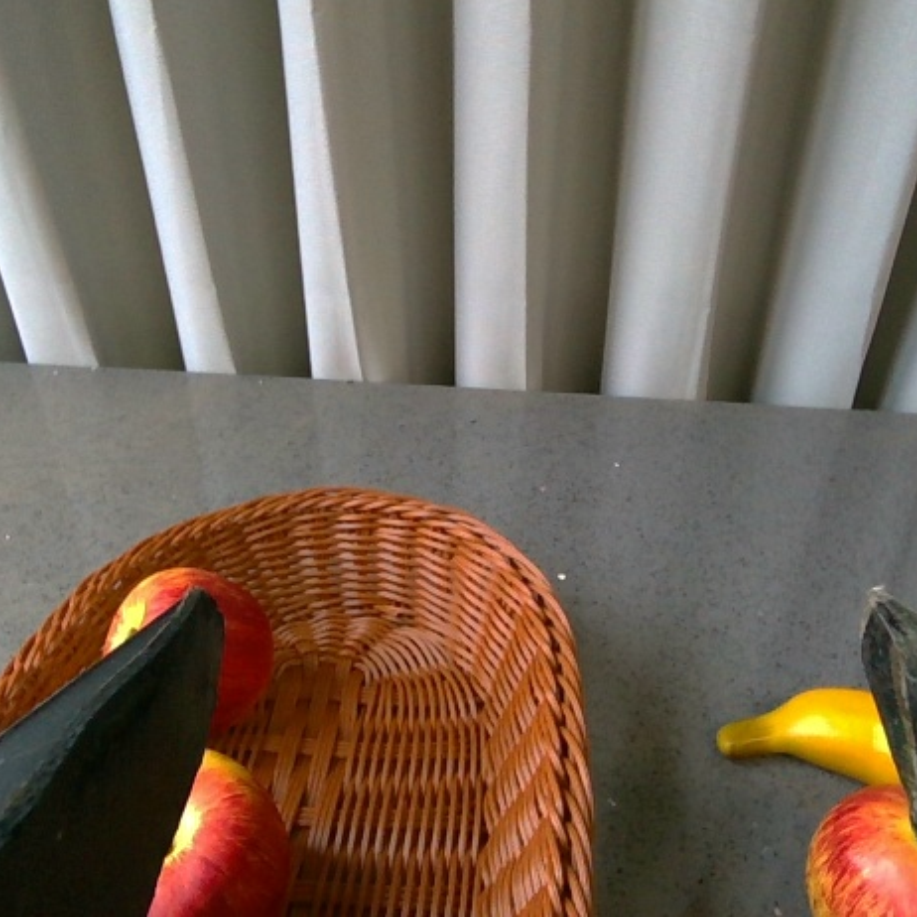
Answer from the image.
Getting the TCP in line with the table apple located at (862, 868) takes 13.0 centimeters to the right and 19.2 centimeters down.
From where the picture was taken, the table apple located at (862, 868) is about 27.2 centimeters away.
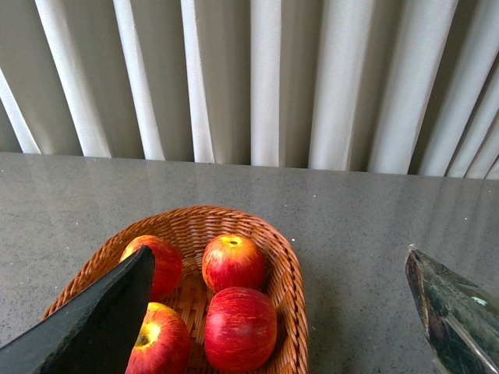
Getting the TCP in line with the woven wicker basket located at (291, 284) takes 3.4 centimeters to the right and 17.2 centimeters down.
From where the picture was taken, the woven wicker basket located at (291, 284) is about 31.8 centimeters away.
